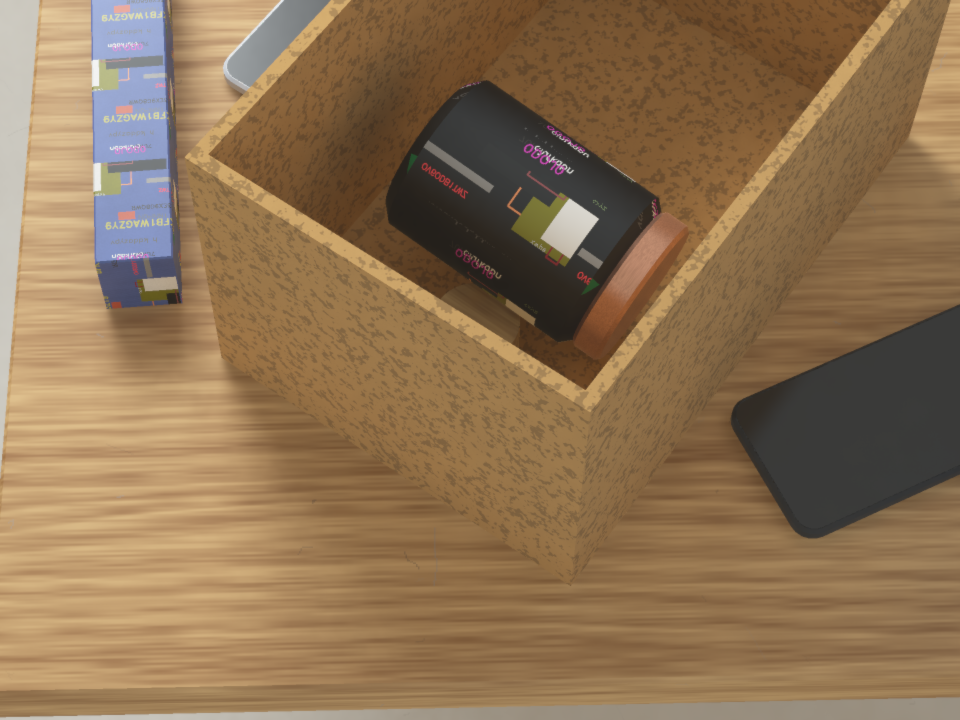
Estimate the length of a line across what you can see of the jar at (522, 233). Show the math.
True span ~ 7.8 cm
Opposite edges: (484, 289), (583, 146)
Span in pixels = sqrt((583 - 484)**2 + (289 - 146)**2) = 174 px
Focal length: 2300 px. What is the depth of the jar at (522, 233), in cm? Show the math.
Distance from the camera = focal length * true span / span in pixels = 2300 * 7.8 / 174 = 103.1 cm
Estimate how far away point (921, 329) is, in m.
1.089
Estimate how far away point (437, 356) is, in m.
0.933
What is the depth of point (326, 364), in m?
1.013
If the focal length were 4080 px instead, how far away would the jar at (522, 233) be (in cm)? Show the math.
Distance from the camera = focal length * true span / span in pixels = 4080 * 7.8 / 174 = 182.9 cm
